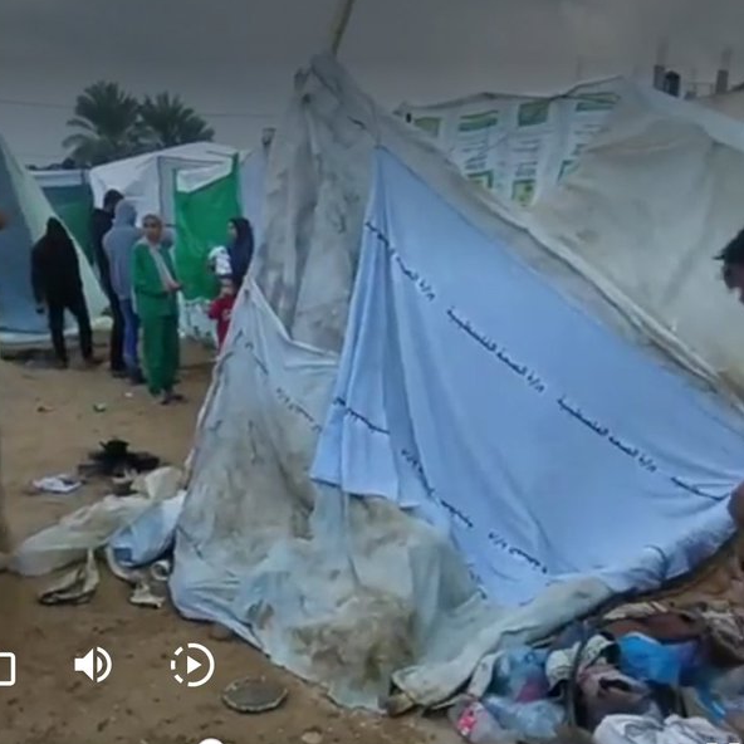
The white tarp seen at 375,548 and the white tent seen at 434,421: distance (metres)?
0.46 m

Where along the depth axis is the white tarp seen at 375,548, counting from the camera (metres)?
4.93 m

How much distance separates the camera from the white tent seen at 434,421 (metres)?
4.86 m

